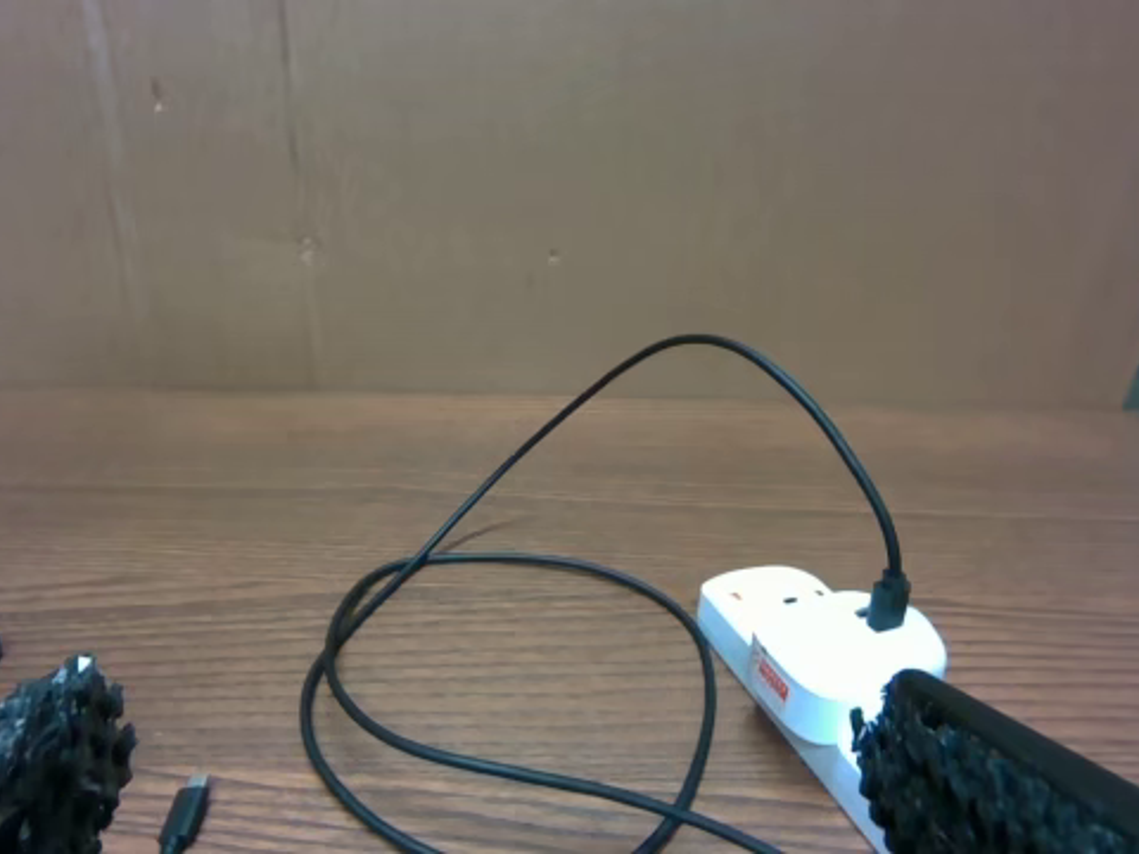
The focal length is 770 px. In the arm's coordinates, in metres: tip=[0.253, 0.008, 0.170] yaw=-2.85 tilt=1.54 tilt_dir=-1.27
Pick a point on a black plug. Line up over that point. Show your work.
Black plug: pixel (891, 603)
Where the gripper would land: below the image
Gap right in the image ≈ 0.143 m
Gap up in the image ≈ 0.159 m
Image right, in the arm's axes = (cos(yaw), sin(yaw)) = (cos(-2.85), sin(-2.85)) = (-0.958, -0.287)
Image up, in the arm's axes = (-sin(yaw), cos(yaw)) = (0.287, -0.958)
Move = gap right · image right + gap up · image up = 0.143 · (-0.958, -0.287) + 0.159 · (0.287, -0.958) = (-0.091, -0.193) m
Target = tip + move = (0.253, 0.008) + (-0.091, -0.193) = (0.162, -0.185) m
Length of the move = √((-0.091)² + (-0.193)²) = 0.213 m
Lined up already (within 0.02 m)? 0.213 ≥ 0.02, so no
